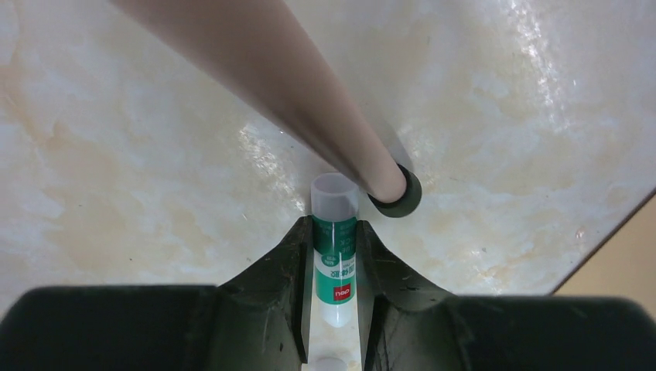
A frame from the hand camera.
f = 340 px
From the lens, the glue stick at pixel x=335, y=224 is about 14 centimetres away.
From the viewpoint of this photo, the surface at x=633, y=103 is 12 centimetres away.
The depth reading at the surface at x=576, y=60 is 12 centimetres.
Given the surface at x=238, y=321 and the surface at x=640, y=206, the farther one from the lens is the surface at x=640, y=206.
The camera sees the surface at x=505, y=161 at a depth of 14 centimetres.
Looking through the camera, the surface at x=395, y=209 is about 13 centimetres away.
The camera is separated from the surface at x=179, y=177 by 15 centimetres.
